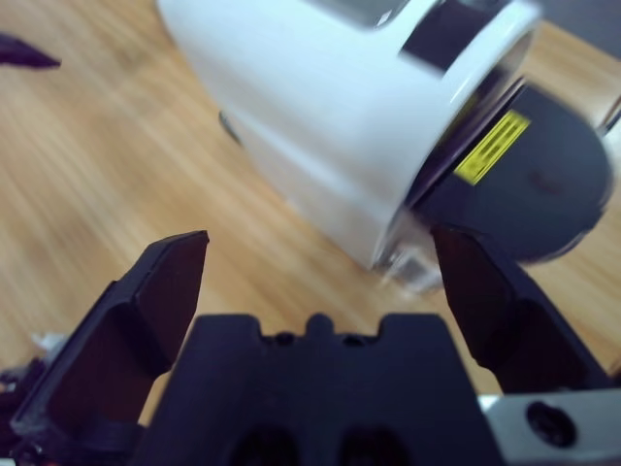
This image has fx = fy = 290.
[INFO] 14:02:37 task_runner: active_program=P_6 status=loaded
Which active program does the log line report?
The log line reports the active program as P_6.

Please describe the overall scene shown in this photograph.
The photograph shows a rounded white device with a dark, open hinged part, resting on a wooden surface. Dark gripper jaws occupy the lower part of the view, and some indistinct items appear near the edges. The image is somewhat blurred.

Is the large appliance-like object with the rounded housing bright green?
No, its housing is white.

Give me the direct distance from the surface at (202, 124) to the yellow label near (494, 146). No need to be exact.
approx 35 centimeters

